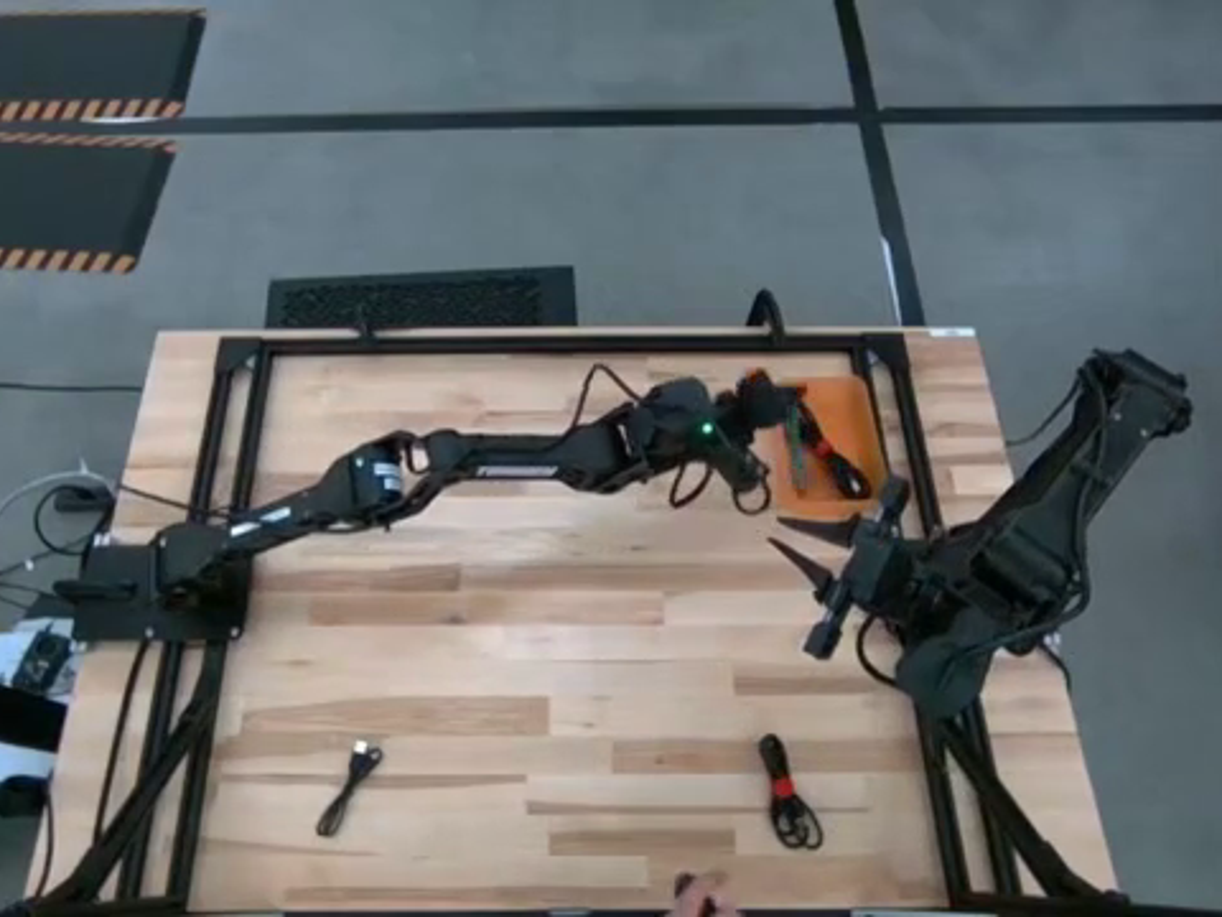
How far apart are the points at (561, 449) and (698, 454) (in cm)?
16.2
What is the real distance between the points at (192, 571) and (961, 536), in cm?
84.6
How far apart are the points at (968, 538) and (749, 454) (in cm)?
25.3
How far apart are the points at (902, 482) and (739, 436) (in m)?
0.228
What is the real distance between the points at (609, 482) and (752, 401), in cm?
17.7
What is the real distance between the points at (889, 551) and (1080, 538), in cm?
14.9
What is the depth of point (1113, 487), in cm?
66.3
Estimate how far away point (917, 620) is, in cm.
69.9
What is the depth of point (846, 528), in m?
0.731
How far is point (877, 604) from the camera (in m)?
0.664
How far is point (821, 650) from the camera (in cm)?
71.3
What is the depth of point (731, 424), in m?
0.922
